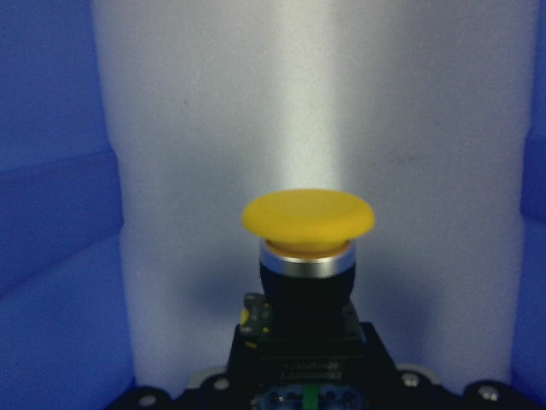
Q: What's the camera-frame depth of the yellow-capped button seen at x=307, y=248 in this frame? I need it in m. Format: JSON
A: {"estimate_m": 0.115}
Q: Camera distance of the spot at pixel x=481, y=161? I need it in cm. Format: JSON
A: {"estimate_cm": 16.6}
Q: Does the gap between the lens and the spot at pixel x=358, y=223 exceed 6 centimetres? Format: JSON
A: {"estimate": true}
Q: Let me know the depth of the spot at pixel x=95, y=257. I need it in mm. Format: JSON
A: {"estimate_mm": 157}
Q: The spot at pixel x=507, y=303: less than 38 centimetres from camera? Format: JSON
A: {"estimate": true}
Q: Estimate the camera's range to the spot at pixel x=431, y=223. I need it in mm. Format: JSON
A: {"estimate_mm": 172}
